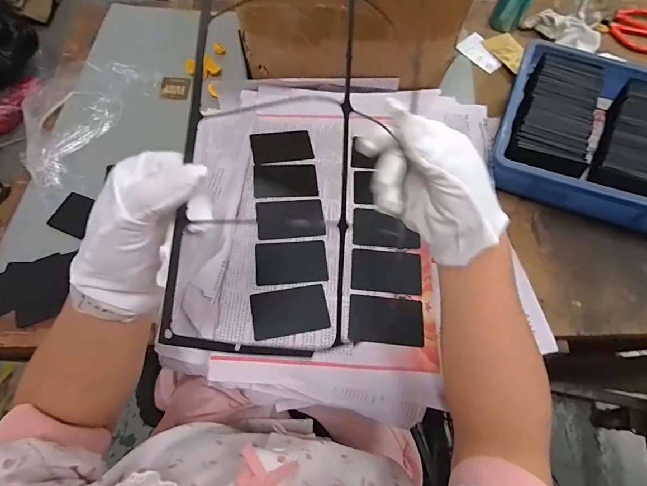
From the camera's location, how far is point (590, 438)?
993 millimetres

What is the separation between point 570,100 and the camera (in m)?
0.485

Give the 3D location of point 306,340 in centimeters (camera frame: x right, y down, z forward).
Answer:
(-1.9, 10.7, 37.7)

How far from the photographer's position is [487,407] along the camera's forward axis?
29.2 centimetres

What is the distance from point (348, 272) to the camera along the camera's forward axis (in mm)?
418

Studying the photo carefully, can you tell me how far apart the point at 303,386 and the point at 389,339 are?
0.353 feet

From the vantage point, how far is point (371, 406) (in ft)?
1.195

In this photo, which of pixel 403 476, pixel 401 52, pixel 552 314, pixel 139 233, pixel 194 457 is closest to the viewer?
pixel 139 233

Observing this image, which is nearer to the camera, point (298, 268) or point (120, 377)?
point (120, 377)

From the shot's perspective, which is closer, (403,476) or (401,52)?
(403,476)

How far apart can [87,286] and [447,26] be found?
1.591 feet

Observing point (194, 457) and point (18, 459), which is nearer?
point (18, 459)

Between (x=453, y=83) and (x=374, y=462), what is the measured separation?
0.541 meters

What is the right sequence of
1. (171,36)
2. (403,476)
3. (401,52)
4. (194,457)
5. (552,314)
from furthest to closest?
(171,36)
(401,52)
(552,314)
(403,476)
(194,457)

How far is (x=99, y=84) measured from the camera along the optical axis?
48.7cm

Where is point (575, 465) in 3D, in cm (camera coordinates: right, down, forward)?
(67.6, 59.6, 93.7)

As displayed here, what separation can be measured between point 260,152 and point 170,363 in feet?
0.953

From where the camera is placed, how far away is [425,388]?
0.363 metres

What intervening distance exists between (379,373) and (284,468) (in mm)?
140

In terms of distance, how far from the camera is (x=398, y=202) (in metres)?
0.249

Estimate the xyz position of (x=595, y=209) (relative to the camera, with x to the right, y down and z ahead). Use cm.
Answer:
(34.4, -4.2, 44.3)

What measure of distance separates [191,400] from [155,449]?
19.4 centimetres

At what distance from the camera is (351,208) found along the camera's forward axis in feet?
1.497
